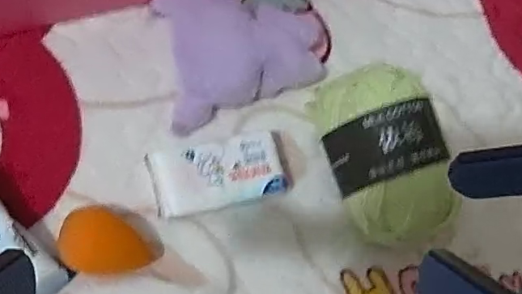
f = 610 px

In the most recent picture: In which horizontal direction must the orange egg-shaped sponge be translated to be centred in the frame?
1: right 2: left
1
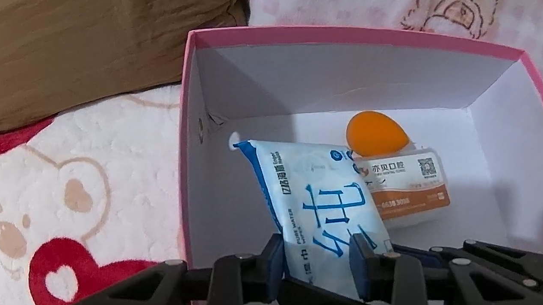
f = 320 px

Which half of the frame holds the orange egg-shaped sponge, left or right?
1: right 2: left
1
